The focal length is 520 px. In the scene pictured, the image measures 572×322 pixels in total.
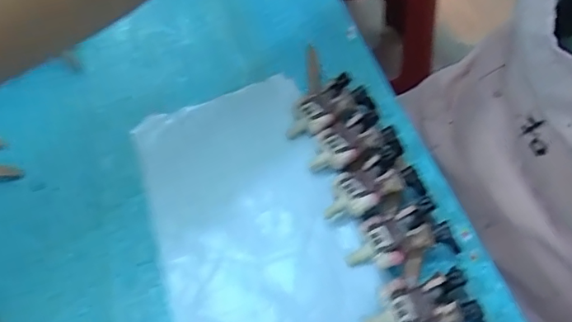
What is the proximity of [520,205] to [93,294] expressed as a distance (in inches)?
12.07

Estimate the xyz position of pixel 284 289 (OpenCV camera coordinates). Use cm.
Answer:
(-0.1, 7.2, 28.9)

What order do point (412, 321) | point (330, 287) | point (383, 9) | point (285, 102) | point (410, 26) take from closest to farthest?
point (412, 321)
point (330, 287)
point (285, 102)
point (410, 26)
point (383, 9)

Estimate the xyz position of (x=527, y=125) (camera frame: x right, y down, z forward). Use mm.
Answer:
(167, -24, 351)

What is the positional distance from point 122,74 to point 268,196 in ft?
0.519

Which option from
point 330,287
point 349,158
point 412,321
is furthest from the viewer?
point 349,158

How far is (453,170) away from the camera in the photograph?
451 mm

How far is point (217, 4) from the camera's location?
436mm

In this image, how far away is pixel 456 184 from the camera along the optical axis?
442 millimetres

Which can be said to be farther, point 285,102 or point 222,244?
point 285,102

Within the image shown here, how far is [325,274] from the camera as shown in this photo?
0.960 ft

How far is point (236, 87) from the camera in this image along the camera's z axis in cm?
38.3

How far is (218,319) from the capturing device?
0.924 ft

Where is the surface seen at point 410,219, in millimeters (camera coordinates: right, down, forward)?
(70, 33, 290)

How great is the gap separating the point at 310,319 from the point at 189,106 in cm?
17.8

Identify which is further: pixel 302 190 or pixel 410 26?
pixel 410 26

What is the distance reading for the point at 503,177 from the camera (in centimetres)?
40.8

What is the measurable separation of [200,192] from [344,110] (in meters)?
0.109

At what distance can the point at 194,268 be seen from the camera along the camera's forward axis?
300mm

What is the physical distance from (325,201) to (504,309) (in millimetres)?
116

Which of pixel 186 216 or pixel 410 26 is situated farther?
pixel 410 26

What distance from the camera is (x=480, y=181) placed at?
0.422 m

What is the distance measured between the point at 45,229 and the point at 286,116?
0.170m
